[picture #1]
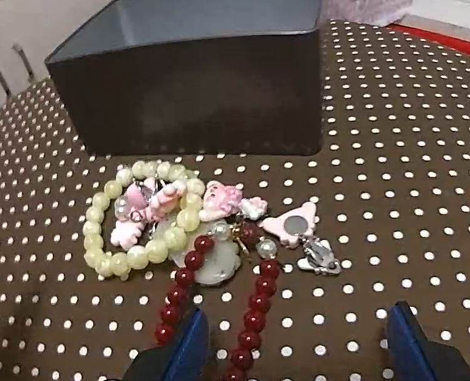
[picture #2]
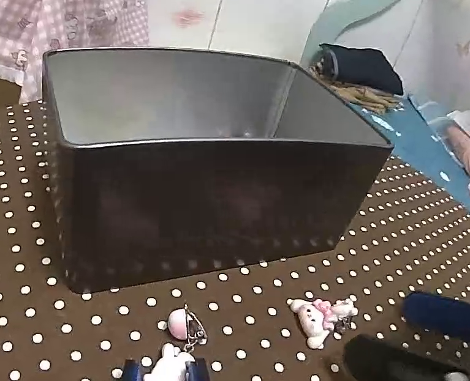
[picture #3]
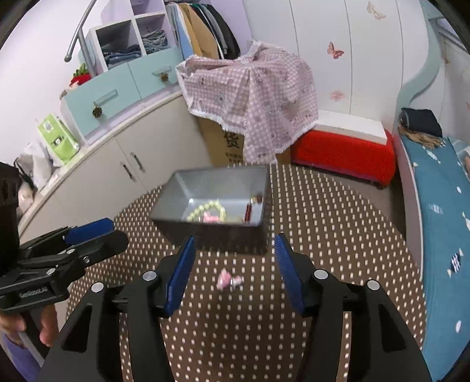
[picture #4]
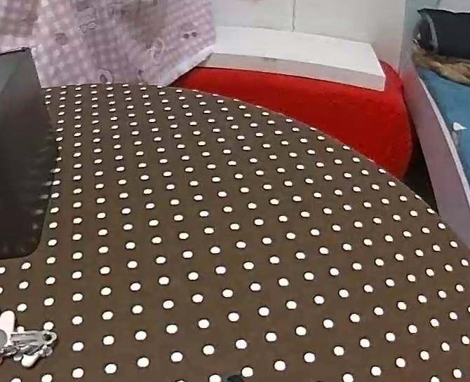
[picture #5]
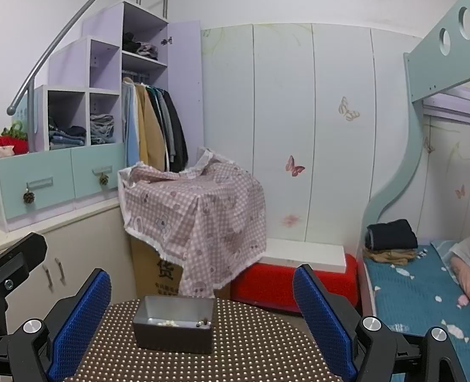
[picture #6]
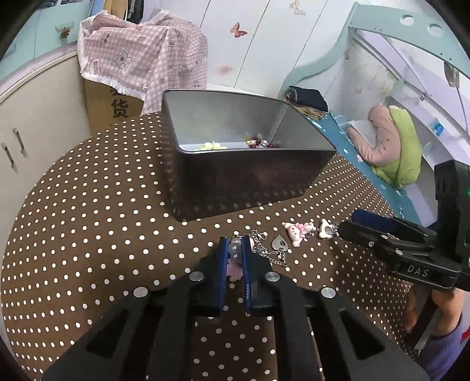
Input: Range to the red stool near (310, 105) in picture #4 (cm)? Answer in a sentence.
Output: The red stool near (310, 105) in picture #4 lies at roughly 123.2 centimeters from the camera.
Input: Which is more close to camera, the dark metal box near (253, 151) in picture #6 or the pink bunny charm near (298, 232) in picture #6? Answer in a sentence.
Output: Weighing the dark metal box near (253, 151) in picture #6 against the pink bunny charm near (298, 232) in picture #6 for camera distance, the nearer is the dark metal box.
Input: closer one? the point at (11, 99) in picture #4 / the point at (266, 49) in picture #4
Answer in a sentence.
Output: When the point at (11, 99) in picture #4 and the point at (266, 49) in picture #4 are compared by distance to the camera, the closer is the point at (11, 99) in picture #4.
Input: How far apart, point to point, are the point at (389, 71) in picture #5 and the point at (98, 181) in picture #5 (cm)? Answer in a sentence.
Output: Between the point at (389, 71) in picture #5 and the point at (98, 181) in picture #5, the distance is 184.4 centimeters.
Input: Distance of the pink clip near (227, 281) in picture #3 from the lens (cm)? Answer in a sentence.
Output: The estimated depth of the pink clip near (227, 281) in picture #3 from the camera is 19.6 centimeters.
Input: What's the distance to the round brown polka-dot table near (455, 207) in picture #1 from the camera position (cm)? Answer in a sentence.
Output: From where the picture was taken, the round brown polka-dot table near (455, 207) in picture #1 is about 15.7 centimeters away.
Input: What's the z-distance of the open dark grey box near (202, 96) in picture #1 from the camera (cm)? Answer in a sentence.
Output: The open dark grey box near (202, 96) in picture #1 sits 18.0 centimeters from the camera.
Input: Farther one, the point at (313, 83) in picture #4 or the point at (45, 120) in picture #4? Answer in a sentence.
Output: Comparing the point at (45, 120) in picture #4 and the point at (313, 83) in picture #4, the more distant object is the point at (313, 83) in picture #4.
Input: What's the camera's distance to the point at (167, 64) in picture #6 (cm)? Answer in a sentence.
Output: In camera coordinates, the point at (167, 64) in picture #6 has a depth of 53.4 centimeters.
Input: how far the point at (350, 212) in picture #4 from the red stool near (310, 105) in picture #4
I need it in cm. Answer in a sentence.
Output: The point at (350, 212) in picture #4 and the red stool near (310, 105) in picture #4 sit about 106.3 centimeters from each other.
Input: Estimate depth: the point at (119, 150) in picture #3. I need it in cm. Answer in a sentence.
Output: The distance from the camera to the point at (119, 150) in picture #3 is 72.4 centimeters.
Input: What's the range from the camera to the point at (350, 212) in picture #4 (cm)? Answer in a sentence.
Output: The distance from the camera to the point at (350, 212) in picture #4 is 21.4 centimeters.
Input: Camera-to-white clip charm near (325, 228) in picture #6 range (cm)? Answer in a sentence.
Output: The depth of the white clip charm near (325, 228) in picture #6 is 16.7 centimeters.
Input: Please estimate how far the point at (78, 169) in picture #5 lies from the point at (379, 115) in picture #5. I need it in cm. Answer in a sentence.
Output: Between the point at (78, 169) in picture #5 and the point at (379, 115) in picture #5, the distance is 172.3 centimeters.
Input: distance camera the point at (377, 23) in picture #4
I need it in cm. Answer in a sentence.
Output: From the look of it, the point at (377, 23) in picture #4 is 137.2 centimeters from the camera.
